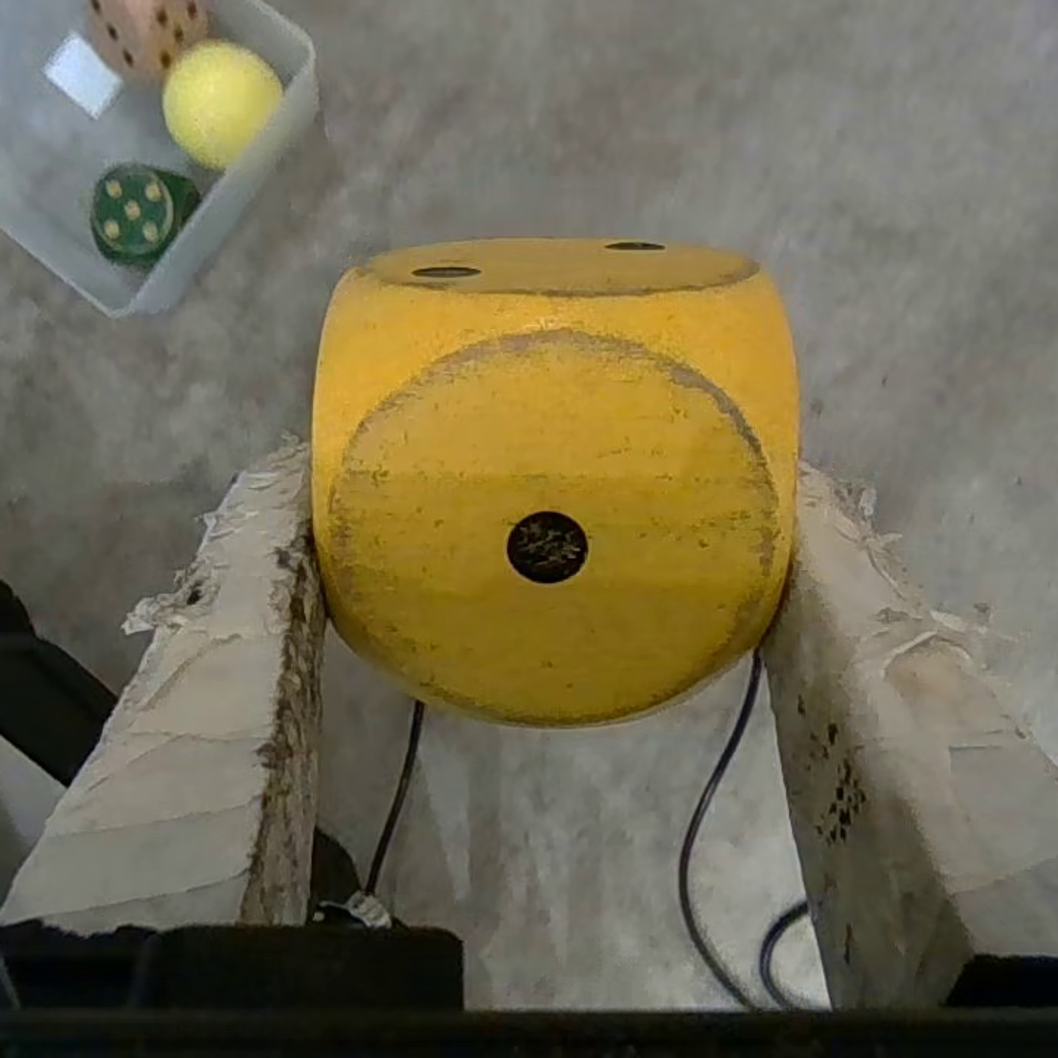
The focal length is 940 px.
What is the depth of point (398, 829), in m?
0.606
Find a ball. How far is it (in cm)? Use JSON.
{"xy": [224, 83], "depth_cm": 50.7}
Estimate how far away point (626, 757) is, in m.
0.592
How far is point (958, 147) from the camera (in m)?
0.546
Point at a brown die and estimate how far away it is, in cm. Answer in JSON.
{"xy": [138, 53], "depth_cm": 51.4}
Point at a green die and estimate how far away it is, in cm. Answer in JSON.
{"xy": [144, 200], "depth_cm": 52.1}
